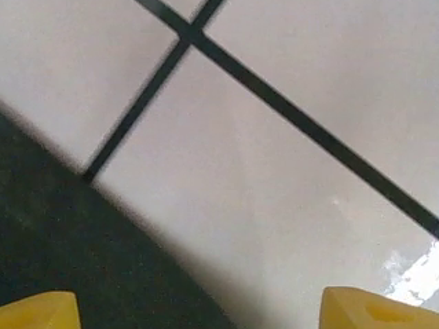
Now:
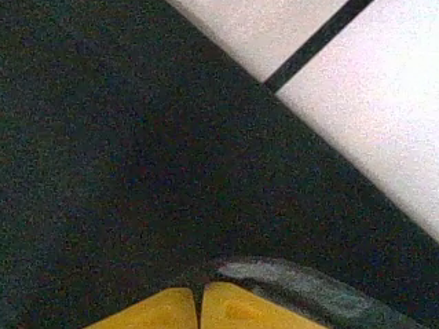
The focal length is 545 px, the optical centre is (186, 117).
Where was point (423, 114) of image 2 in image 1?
out of view
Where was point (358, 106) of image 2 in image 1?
out of view
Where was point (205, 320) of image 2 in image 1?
on the gripper
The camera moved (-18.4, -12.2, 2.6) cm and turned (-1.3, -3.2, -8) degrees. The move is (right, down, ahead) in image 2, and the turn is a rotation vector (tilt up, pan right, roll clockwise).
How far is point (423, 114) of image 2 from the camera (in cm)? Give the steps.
Same point in image 1: out of view, so can't triangulate
Depth ≈ 12.5 cm
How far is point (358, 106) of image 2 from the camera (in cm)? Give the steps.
Same point in image 1: out of view, so can't triangulate
Depth ≈ 13.0 cm
